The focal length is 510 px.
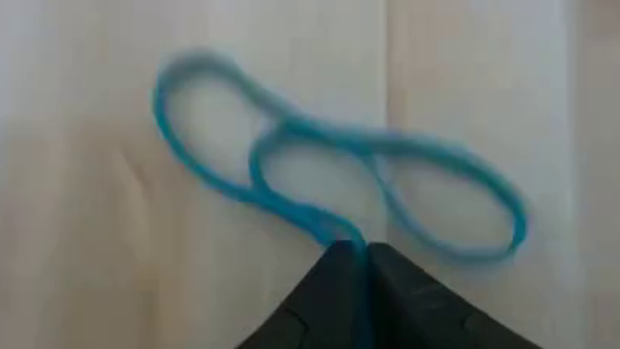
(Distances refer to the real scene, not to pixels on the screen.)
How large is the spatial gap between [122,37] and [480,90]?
0.085 meters

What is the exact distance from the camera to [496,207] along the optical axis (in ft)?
0.391

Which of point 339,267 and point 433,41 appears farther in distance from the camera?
point 433,41

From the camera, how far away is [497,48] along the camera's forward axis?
0.125m

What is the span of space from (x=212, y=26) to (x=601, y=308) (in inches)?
4.43

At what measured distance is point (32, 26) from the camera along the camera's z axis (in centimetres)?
11.5

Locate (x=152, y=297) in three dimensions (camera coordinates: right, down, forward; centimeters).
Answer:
(-3.4, 2.6, 10.9)

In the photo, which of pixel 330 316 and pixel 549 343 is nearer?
pixel 330 316

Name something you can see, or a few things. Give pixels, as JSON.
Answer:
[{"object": "blue-green rubber band", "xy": [335, 195]}]

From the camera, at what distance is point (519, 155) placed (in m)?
0.122

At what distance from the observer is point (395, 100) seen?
121 mm

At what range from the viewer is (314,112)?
118 millimetres

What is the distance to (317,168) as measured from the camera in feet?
0.382

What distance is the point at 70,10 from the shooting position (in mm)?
116

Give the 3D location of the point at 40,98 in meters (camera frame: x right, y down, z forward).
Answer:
(-0.060, -0.017, 0.113)

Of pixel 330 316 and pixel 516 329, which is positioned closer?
pixel 330 316

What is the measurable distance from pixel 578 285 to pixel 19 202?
0.417 feet

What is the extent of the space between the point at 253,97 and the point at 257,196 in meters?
0.023
